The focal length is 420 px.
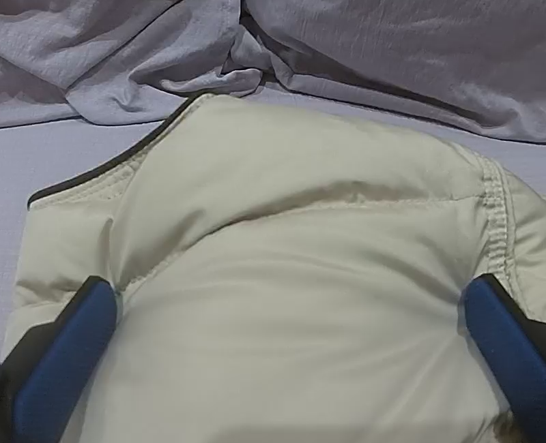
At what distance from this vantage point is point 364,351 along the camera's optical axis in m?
0.096

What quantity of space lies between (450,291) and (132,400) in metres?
0.088

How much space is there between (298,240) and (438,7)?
21.7 cm

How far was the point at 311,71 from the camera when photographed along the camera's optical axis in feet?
0.983

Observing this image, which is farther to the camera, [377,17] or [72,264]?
[377,17]

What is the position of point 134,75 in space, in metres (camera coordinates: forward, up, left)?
(0.275, 0.102, 0.100)

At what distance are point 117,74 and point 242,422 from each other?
0.261 metres

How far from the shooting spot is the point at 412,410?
0.089m

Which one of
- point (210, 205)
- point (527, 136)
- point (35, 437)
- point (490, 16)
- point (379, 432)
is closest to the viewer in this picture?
point (35, 437)

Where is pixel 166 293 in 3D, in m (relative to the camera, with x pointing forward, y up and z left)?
(0.109, -0.020, 0.028)

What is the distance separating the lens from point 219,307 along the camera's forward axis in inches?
3.96

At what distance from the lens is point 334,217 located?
11.1 cm

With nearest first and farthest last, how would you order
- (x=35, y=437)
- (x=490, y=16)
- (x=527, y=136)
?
(x=35, y=437) < (x=490, y=16) < (x=527, y=136)

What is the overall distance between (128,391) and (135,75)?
0.241 meters

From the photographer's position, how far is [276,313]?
0.323 ft

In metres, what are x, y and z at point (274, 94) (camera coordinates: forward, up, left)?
(0.307, 0.096, -0.001)

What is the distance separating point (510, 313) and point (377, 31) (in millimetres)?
225

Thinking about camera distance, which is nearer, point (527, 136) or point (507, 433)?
point (507, 433)

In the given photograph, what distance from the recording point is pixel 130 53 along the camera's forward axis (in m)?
0.272

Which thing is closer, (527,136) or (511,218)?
(511,218)

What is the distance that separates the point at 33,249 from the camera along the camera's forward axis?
0.125m

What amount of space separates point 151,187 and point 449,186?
9.0 cm

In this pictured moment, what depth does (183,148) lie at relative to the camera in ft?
0.409
